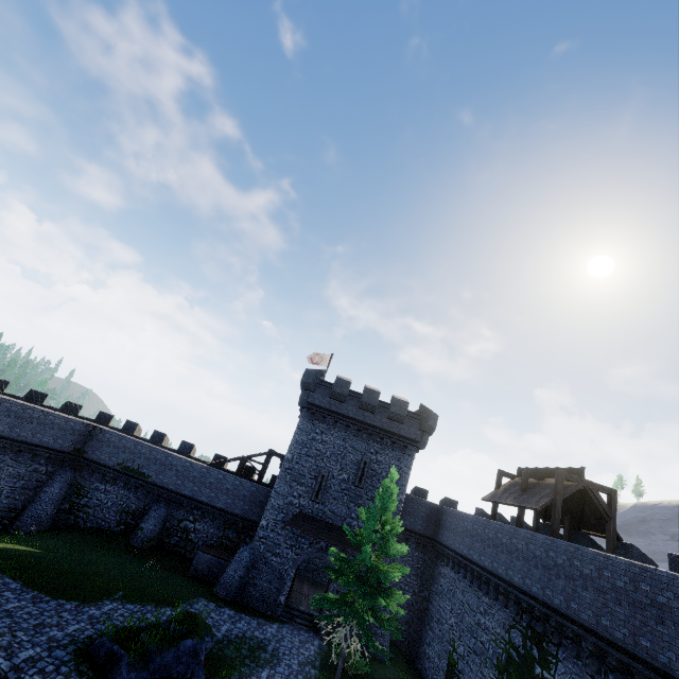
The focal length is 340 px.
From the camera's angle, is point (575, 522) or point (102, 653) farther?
point (575, 522)

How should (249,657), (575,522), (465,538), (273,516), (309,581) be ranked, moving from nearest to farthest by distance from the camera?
(249,657) < (575,522) < (465,538) < (273,516) < (309,581)

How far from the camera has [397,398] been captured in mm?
28172

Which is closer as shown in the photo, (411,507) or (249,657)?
(249,657)

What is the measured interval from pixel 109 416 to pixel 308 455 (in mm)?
21465

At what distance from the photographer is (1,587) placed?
1542cm

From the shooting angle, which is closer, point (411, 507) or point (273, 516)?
point (273, 516)

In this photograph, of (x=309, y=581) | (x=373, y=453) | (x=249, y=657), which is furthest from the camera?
(x=309, y=581)

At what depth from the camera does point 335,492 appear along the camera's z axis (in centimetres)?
2620

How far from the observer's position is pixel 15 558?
17.3 metres

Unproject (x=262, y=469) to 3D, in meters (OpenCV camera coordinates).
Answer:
(-6.83, 11.54, 30.14)

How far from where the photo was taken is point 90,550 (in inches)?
896

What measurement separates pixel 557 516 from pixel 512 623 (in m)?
5.68

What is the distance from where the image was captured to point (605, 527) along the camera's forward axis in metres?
17.5

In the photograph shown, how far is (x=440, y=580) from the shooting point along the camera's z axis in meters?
25.3

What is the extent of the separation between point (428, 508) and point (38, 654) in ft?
81.1

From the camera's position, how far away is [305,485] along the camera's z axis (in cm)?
2622

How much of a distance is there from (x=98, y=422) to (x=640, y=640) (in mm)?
39841

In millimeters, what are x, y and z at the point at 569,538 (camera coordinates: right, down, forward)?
(13056, 11307, 19297)

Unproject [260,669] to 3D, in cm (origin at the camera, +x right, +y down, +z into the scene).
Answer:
(-388, 1621, 1666)

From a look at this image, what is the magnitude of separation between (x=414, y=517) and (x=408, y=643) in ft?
28.2

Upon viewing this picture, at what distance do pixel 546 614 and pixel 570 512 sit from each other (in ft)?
23.2

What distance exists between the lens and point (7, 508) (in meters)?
25.8
